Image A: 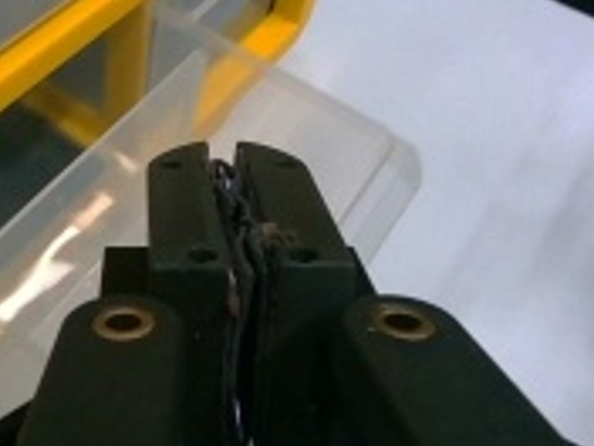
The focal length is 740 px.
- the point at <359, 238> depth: 8 inches
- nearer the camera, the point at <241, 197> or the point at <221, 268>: The point at <221, 268>
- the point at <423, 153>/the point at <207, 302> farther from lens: The point at <423, 153>
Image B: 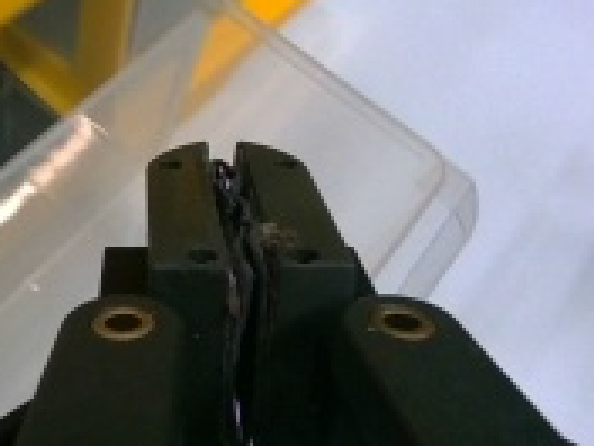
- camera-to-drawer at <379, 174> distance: 7 inches
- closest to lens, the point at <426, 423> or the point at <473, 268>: The point at <426, 423>
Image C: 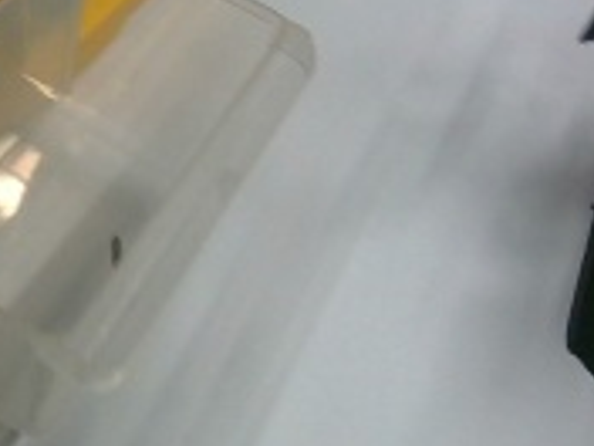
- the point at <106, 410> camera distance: 9 inches
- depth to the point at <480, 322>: 12 inches
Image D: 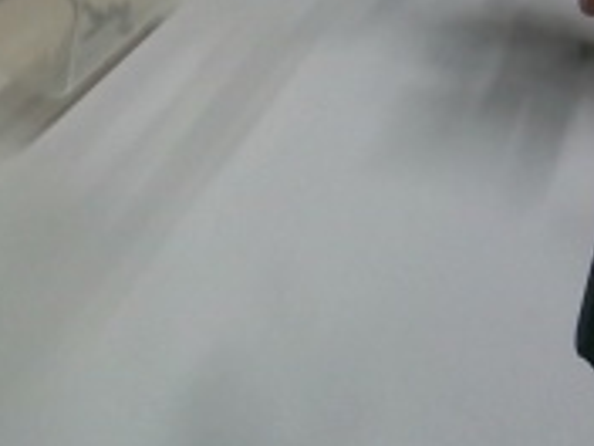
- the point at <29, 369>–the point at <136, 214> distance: 3 inches
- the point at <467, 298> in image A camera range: 13 inches
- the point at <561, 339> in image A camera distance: 13 inches
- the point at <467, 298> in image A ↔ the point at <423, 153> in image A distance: 3 inches
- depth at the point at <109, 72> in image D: 12 inches
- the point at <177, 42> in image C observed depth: 9 inches
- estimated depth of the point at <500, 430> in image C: 11 inches
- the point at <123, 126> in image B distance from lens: 7 inches
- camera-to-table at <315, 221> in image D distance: 11 inches
